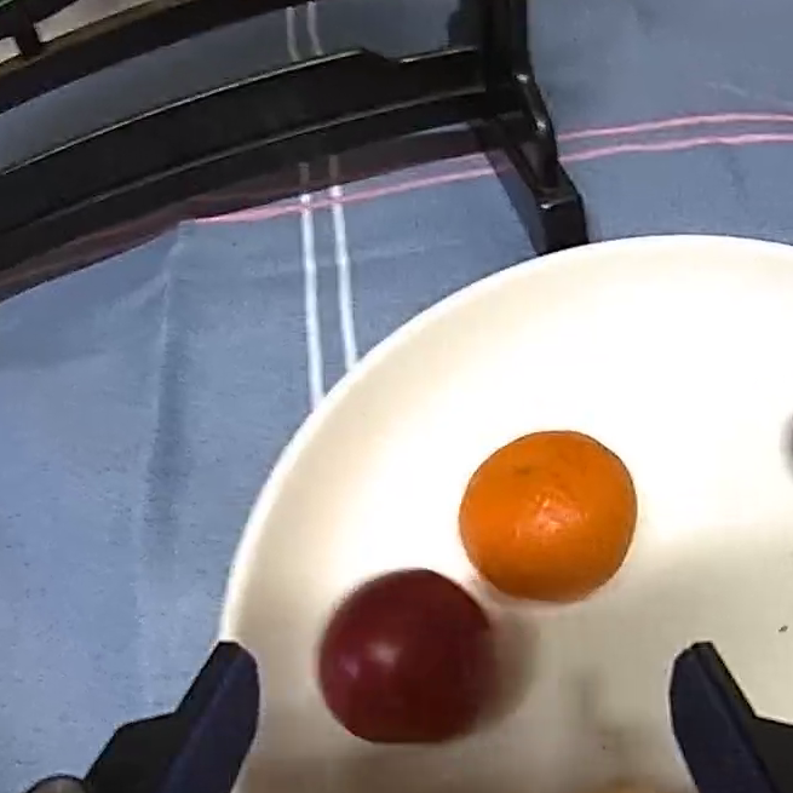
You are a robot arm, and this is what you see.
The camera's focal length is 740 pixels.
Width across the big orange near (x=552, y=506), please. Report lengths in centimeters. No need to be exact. 4 centimeters
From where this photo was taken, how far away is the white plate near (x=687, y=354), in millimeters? 220 millimeters
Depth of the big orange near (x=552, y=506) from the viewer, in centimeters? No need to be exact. 17 centimeters
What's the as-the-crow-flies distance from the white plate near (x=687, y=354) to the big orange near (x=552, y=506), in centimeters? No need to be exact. 8 centimeters
